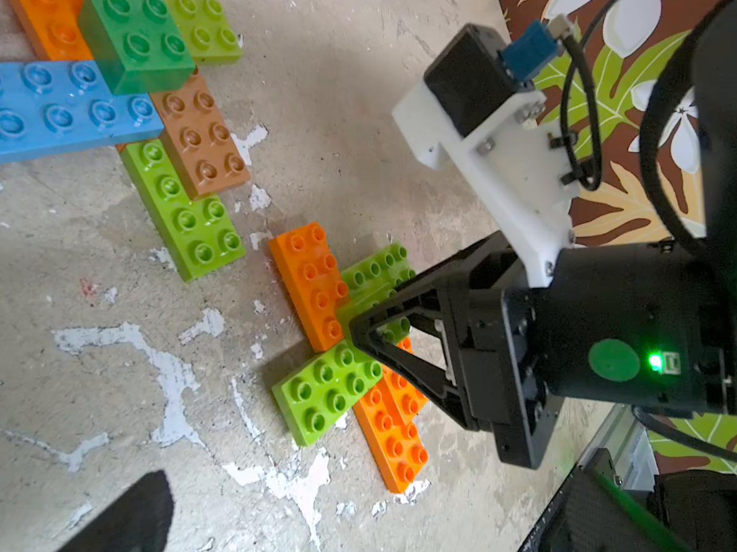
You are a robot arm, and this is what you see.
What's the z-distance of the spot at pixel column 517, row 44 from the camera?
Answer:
14.8 centimeters
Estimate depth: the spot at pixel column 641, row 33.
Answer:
59.8 centimeters
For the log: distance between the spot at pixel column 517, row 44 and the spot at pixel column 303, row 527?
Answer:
22.8 centimeters
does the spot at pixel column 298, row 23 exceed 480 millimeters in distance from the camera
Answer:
nope
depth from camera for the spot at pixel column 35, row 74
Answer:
15.8 centimeters
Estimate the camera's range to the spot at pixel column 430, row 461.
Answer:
29.5 centimeters
